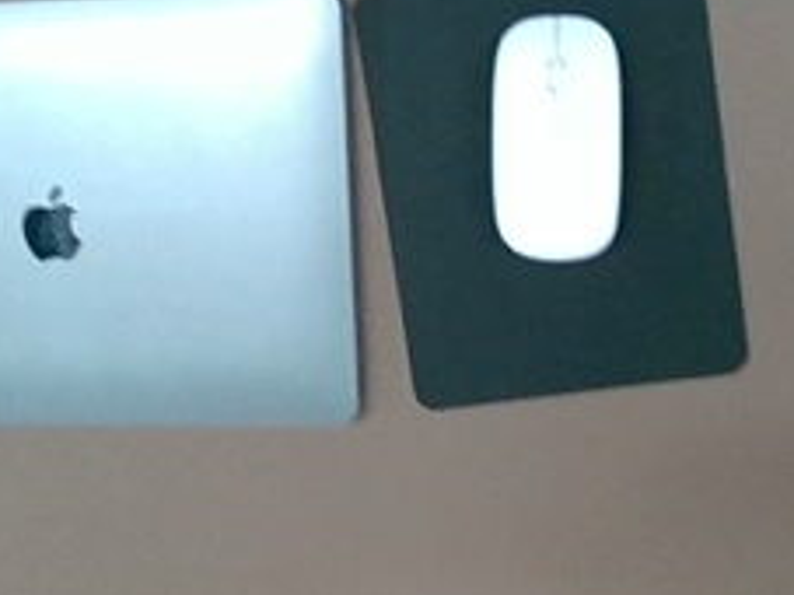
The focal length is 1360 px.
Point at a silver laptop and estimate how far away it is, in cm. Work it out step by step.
Position in the image: (54, 211)
Edges: (43, 0), (63, 426)
Size in the image = √((63 - 43)² + (426 - 0)²) = 426 px
Physical size ≈ 21.3 cm
Distance = focal length · physical size / size in the image = 1360 · 21.3 / 426 = 68.0 cm
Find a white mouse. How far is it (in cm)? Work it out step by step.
Position in the image: (561, 117)
Edges: (557, 15), (557, 260)
Size in the image = 260 - 15 = 245 px
Physical size ≈ 11.4 cm
Distance = focal length · physical size / size in the image = 1360 · 11.4 / 245 = 63.3 cm
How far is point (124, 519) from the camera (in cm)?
70.7
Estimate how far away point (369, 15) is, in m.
0.646
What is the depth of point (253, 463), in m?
0.693
